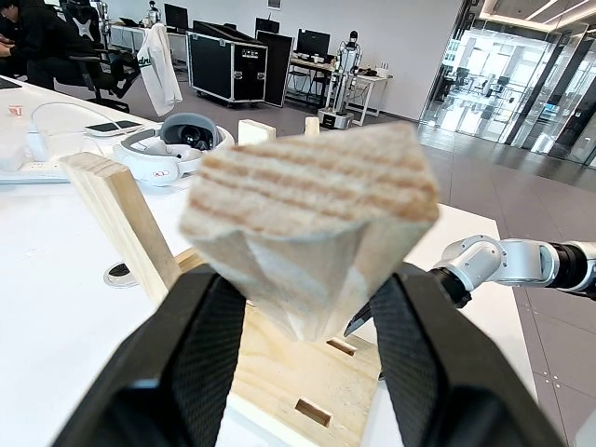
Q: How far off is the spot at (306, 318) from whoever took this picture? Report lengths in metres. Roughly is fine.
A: Around 0.09 metres.
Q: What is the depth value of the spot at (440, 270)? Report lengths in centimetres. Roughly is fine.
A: Around 34 centimetres.
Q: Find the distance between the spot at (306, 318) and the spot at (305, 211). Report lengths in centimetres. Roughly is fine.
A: Around 5 centimetres.
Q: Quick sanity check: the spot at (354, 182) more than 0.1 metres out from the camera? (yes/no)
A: No.
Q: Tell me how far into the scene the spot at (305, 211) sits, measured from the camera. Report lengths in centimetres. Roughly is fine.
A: Around 6 centimetres.
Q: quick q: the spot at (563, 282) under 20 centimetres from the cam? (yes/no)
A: No.
